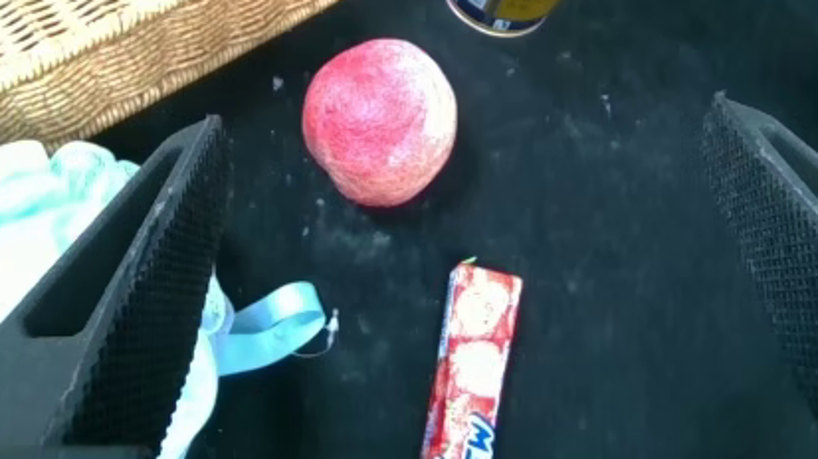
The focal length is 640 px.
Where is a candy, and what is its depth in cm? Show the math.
Location: (480, 309)
Endpoints: (434, 379), (500, 391)
Size in pixels = sqrt((500 - 434)**2 + (391 - 379)**2) = 67 px
Actual size ~ 2.7 cm
Depth = focal length * actual size / size in pixels = 640 * 2.7 / 67 = 25.8 cm
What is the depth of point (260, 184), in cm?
29.7
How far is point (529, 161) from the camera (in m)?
0.330
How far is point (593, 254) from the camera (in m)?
0.314
